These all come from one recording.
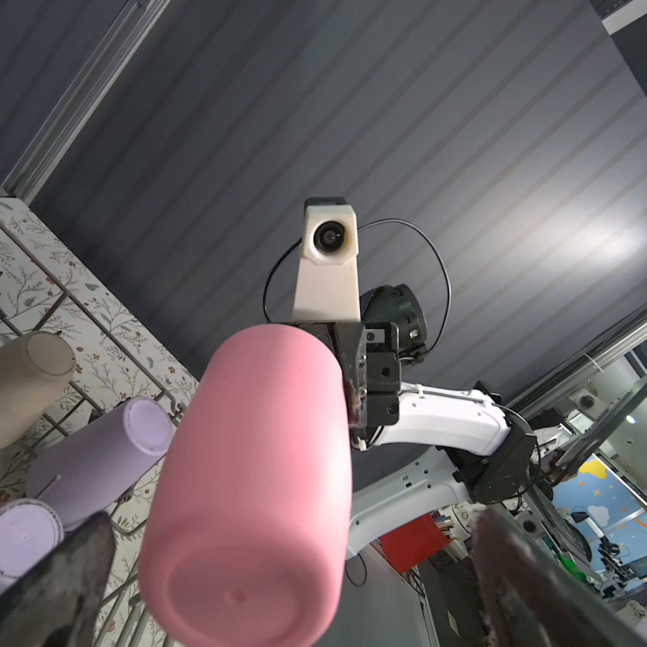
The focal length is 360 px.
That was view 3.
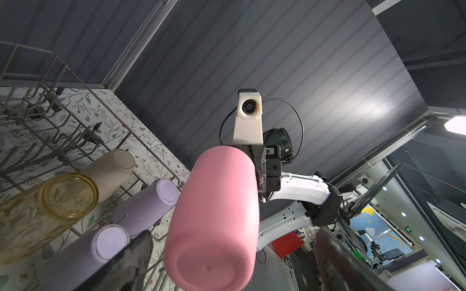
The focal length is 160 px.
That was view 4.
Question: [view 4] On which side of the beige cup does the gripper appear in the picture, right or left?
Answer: right

